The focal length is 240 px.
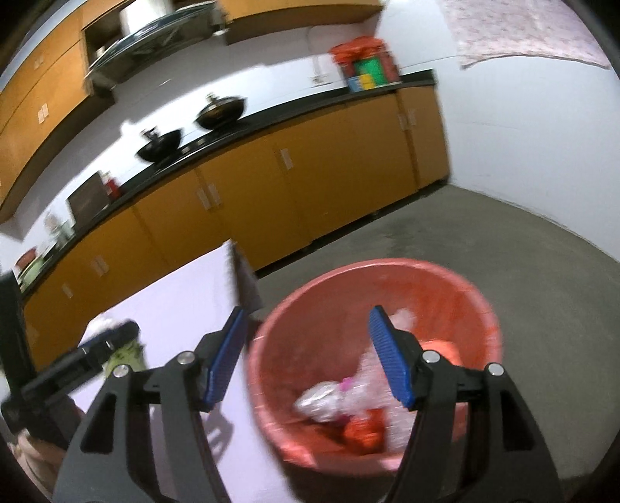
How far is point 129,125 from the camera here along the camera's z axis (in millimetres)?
1118

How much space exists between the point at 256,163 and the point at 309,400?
1.02 m

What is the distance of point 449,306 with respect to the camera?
0.27 m

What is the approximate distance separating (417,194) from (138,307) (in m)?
1.65

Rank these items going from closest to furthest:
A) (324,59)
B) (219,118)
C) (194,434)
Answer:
(194,434)
(219,118)
(324,59)

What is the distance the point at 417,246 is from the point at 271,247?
74.7 cm

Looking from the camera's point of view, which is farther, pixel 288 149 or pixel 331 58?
pixel 331 58

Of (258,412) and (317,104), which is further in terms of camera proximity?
(317,104)

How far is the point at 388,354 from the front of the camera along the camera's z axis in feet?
0.30

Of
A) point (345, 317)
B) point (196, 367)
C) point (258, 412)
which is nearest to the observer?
point (196, 367)

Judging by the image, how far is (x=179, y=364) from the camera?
2.77 inches

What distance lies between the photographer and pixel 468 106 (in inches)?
38.52

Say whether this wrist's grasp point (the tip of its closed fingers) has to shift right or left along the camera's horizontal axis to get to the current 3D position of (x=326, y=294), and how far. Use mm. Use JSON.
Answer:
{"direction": "right", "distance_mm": 24}

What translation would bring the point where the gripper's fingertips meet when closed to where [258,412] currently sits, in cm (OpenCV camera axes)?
(-4.8, 11.4, 5.4)

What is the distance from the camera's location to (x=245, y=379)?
0.22 m

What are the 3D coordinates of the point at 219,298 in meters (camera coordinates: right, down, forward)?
(-0.144, 0.074, 0.363)

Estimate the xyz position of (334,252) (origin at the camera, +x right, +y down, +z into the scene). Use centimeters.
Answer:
(14.0, 0.0, 128.2)

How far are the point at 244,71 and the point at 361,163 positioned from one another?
105.3cm

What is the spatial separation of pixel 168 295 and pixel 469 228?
131.5cm

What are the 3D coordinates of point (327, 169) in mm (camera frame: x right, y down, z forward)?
(97, -425, 1163)

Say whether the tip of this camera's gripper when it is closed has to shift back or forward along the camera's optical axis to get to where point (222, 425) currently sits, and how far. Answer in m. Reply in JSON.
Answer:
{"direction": "forward", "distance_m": 0.051}

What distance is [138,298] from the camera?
0.49 m

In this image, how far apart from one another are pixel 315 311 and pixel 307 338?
41 millimetres

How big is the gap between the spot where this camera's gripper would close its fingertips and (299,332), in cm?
20.3

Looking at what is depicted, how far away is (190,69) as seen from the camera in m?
1.11

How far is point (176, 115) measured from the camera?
1222mm

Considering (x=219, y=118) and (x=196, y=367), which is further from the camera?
(x=219, y=118)
